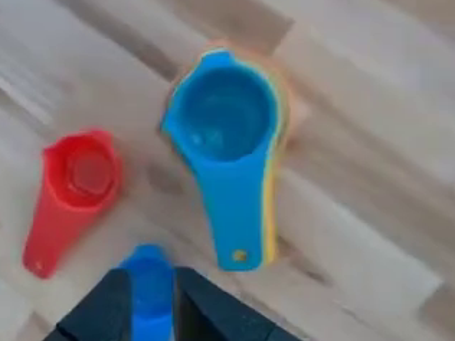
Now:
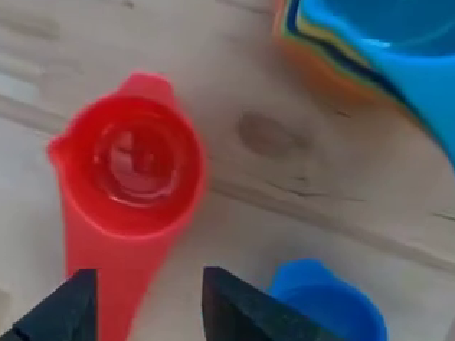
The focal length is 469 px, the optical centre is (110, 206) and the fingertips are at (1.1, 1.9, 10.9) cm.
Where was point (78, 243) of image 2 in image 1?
[45, 206]
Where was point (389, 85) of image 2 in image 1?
[192, 168]
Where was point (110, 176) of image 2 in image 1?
[71, 175]
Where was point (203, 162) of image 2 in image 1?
[116, 180]
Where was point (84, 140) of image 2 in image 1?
[62, 153]
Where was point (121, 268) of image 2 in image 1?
[61, 221]
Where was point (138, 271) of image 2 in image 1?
[69, 225]
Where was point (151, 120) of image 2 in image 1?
[98, 153]
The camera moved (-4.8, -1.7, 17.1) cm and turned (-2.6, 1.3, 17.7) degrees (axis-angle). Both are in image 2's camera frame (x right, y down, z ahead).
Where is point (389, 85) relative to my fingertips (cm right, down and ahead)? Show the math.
In image 1: (192, 168)
Lens distortion: small
Corrected for the turn = (192, 168) rotated by (2.6, -1.3, -17.7) degrees = (163, 125)
Parallax in x = 163 - 389 = -226 px
Pixels from centre = 163 - 110 = 53 px
Depth = (focal length × move right - pixels from centre × move ahead) / parallax = (469 × (-4.8) - 53 × 17.1) / (-226) = (-2251.2 - 906.3) / (-226) = -3157.5 / (-226) = 14.0 cm
Right of the camera = (x - centre x) × depth / focal length = (389 - 110) × 14.0 / 469 = 8.3 cm
Down from the camera = (y - centre y) × depth / focal length = (85 - 206) × 14.0 / 469 = -3.6 cm
Offset = (right, down, depth) - fingertips = (8.3, -3.6, 14.0) - (1.1, 1.9, 10.9) = (7.2, -5.5, 3.1) cm
Between the fingers? no
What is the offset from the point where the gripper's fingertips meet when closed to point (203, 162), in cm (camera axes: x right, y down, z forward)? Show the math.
In image 1: (116, 180)
Lens distortion: small
Corrected for the turn = (116, 180) rotated by (2.6, -1.3, -17.7) degrees = (94, 160)
Parallax in x = 94 - 203 = -109 px
Pixels from centre = 94 - 110 = -16 px
Depth = (focal length × move right - pixels from centre × move ahead) / parallax = (469 × (-4.8) - (-16) × 17.1) / (-109) = (-2251.2 - (-273.6)) / (-109) = -1977.6 / (-109) = 18.1 cm
Right of the camera = (x - centre x) × depth / focal length = (203 - 110) × 18.1 / 469 = 3.6 cm
Down from the camera = (y - centre y) × depth / focal length = (162 - 206) × 18.1 / 469 = -1.7 cm
Offset = (right, down, depth) - fingertips = (3.6, -1.7, 18.1) - (1.1, 1.9, 10.9) = (2.5, -3.6, 7.2) cm
Between the fingers? no
